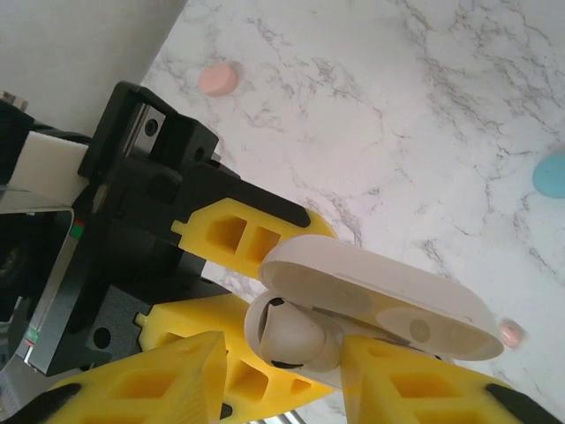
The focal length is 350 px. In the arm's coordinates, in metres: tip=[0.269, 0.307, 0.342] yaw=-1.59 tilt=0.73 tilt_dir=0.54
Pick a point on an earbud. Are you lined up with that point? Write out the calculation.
Earbud: pixel (296, 331)
Going straight down, the gripper lands at: (287, 343)
Gap right in the image ≈ 0.003 m
Gap up in the image ≈ 0.003 m
Image right, in the arm's axes = (cos(yaw), sin(yaw)) = (cos(-1.59), sin(-1.59)) = (-0.019, -1.000)
Image up, in the arm's axes = (-sin(yaw), cos(yaw)) = (1.000, -0.019)
Move = gap right × image right + gap up × image up = 0.003 × (-0.019, -1.000) + 0.003 × (1.000, -0.019) = (0.003, -0.003) m
Target = tip + move = (0.269, 0.307) + (0.003, -0.003) = (0.272, 0.304) m
Length of the move = √(0.003² + (-0.003)²) = 0.004 m
Lined up (within 0.02 m)? 0.004 < 0.02, so yes
